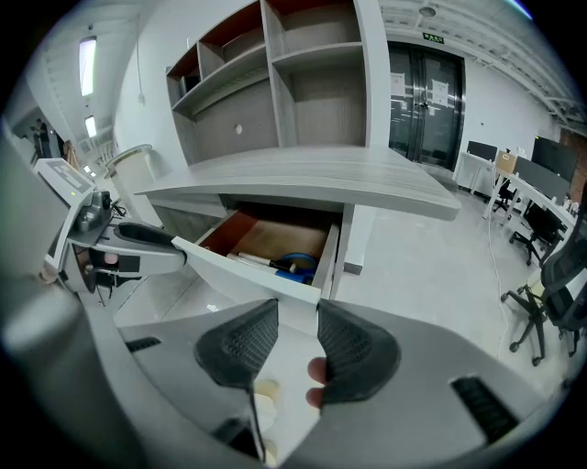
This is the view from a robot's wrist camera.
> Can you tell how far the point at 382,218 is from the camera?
About 1216 mm from the camera.
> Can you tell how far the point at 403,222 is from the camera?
About 1143 mm from the camera.
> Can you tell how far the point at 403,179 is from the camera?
About 101 mm from the camera.
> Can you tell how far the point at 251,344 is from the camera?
About 66 mm from the camera.
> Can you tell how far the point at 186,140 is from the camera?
About 535 mm from the camera.
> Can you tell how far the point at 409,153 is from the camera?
About 2051 mm from the camera.
